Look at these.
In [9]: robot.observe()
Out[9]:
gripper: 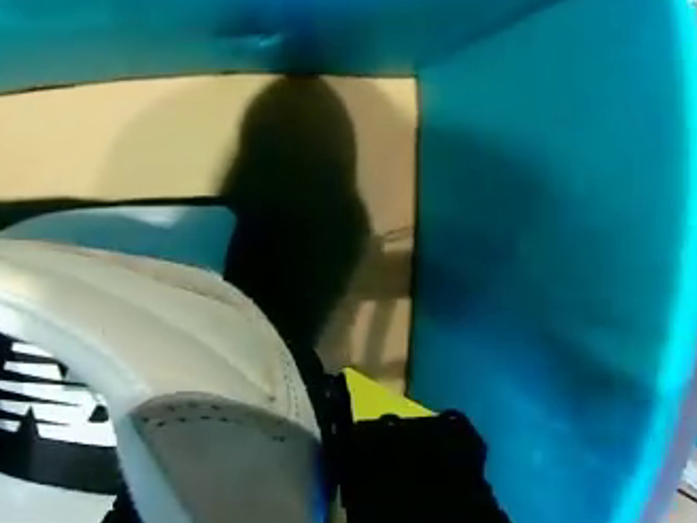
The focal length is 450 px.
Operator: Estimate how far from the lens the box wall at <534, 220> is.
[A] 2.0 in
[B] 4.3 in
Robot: B
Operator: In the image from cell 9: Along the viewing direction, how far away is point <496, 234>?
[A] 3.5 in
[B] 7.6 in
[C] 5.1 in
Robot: C
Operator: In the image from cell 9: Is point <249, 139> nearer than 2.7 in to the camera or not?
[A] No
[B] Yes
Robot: A
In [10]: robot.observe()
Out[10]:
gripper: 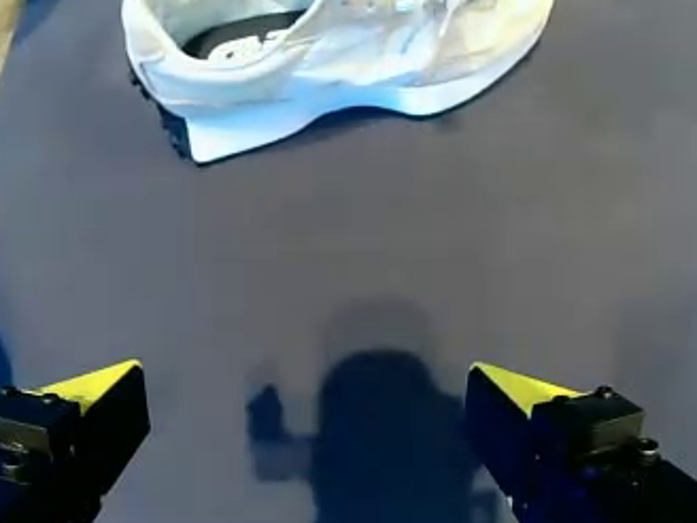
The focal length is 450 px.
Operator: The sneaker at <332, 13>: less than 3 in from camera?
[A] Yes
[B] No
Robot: B
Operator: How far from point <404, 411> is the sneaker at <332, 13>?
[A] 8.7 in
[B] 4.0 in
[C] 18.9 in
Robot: A
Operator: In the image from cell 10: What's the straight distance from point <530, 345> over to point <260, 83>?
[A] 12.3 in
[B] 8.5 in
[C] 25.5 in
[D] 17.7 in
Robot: B
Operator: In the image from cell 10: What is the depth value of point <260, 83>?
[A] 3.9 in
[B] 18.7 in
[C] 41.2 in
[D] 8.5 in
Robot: D
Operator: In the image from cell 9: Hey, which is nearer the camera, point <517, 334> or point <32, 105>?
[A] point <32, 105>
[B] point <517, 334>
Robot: B
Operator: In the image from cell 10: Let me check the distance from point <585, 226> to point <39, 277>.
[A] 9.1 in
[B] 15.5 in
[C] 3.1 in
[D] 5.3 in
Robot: B
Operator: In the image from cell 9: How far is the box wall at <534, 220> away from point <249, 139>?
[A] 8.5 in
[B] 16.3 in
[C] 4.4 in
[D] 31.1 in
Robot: C
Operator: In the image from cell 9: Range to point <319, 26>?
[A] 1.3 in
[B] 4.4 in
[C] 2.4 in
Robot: B
